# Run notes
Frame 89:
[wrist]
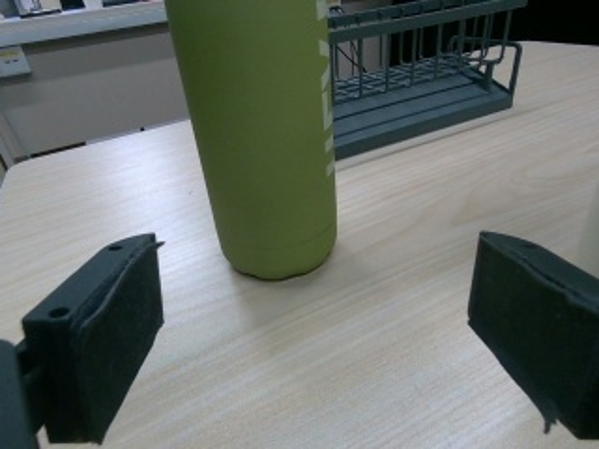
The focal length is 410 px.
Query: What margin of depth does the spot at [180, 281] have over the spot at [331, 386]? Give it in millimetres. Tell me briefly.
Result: 68 mm farther.
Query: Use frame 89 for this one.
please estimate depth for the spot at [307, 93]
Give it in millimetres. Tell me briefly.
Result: The camera is 180 mm from the spot at [307, 93].
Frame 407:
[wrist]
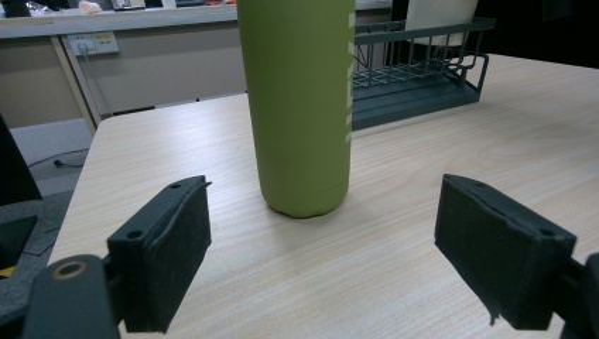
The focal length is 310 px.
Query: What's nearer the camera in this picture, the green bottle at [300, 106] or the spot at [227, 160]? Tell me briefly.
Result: the green bottle at [300, 106]
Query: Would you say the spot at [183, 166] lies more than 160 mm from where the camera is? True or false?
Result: true
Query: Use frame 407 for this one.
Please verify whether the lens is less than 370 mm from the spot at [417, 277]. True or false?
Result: true
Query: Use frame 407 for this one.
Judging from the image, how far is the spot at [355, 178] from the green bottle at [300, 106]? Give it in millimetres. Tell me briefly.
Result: My estimate is 112 mm.
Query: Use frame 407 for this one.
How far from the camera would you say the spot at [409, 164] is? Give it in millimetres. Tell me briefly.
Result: 292 mm or so.
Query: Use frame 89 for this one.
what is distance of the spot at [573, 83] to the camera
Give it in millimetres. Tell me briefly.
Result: It's 486 mm away.
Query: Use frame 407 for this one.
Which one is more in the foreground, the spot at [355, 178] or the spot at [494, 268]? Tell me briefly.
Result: The nearer one is the spot at [494, 268].
